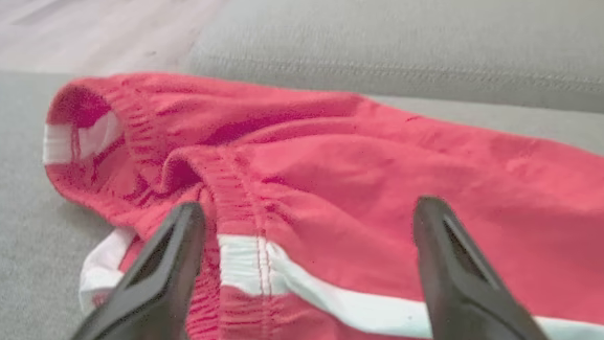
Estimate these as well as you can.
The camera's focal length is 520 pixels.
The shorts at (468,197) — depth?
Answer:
21.4 cm
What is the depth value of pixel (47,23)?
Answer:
165.7 cm
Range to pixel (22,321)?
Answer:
20.0 cm
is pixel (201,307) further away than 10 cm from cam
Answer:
yes
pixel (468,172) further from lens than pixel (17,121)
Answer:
no
